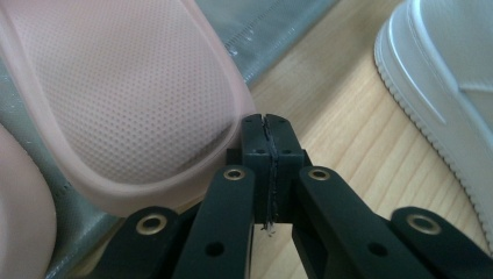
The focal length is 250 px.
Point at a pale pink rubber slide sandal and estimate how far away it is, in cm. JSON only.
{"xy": [134, 92], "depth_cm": 9.2}
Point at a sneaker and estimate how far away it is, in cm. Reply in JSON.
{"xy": [434, 45], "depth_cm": 13.0}
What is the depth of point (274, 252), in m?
0.122
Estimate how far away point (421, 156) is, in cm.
15.2
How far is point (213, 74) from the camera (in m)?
0.101
